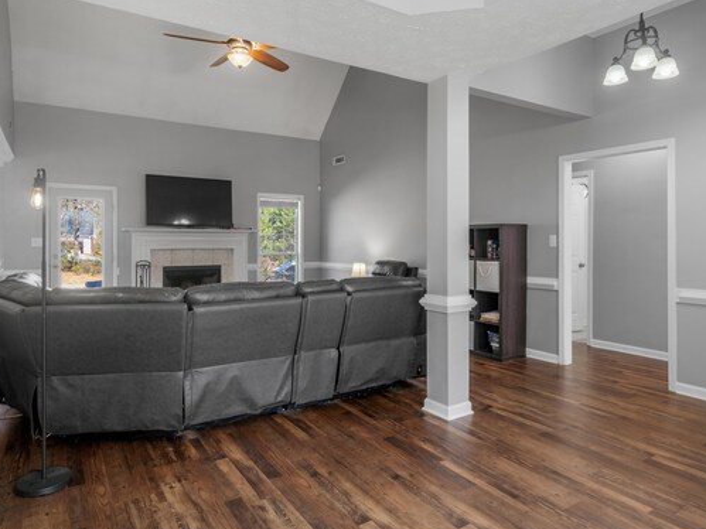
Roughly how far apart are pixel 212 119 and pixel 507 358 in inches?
223

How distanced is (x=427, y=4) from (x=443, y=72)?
37.2 inches

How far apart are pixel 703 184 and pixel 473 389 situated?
2.48 metres

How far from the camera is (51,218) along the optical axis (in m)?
6.69

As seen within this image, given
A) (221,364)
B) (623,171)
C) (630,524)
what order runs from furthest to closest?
1. (623,171)
2. (221,364)
3. (630,524)

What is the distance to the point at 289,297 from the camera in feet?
11.2

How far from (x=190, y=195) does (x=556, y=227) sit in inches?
206

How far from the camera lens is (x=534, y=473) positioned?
274 centimetres

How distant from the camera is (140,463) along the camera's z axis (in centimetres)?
280

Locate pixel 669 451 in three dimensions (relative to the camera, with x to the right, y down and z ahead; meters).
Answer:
(1.89, 1.12, 3.04)

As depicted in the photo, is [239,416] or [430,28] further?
[239,416]

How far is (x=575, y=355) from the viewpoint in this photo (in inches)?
217

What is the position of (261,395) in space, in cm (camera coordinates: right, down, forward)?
(-64, 90, 341)

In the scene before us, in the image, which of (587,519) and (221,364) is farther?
(221,364)

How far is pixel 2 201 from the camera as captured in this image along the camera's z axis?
6247 mm

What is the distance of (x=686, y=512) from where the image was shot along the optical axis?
236 centimetres

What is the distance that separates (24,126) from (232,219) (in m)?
3.12

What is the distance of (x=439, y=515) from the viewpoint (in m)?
2.32

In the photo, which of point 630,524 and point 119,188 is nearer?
point 630,524

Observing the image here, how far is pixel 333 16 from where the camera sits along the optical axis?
2.59 meters

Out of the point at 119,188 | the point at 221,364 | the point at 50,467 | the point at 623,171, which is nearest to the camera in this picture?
the point at 50,467

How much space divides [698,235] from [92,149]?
7.29 metres

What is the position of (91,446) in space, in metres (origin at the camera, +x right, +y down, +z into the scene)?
(-1.61, 1.11, 3.02)
